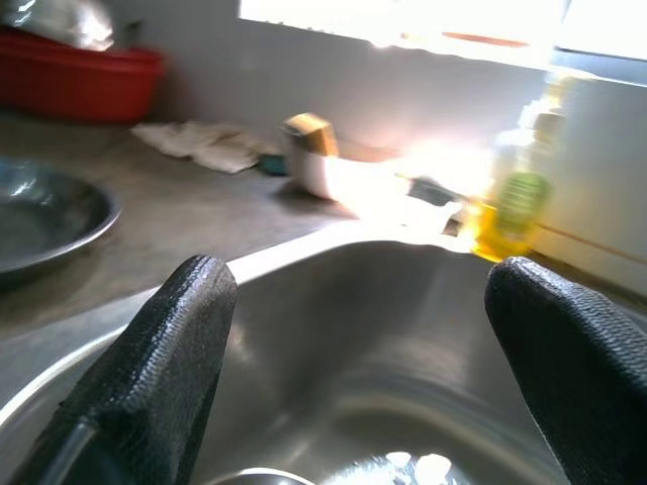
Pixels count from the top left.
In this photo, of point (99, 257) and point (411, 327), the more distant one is point (411, 327).
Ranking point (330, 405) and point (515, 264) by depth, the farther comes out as point (330, 405).
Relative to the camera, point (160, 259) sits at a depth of 28.9 centimeters.
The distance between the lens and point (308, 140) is 45.0 centimeters.
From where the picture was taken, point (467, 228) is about 43.8 centimeters away.
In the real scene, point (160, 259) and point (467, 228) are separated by 30.8 centimeters, point to point.
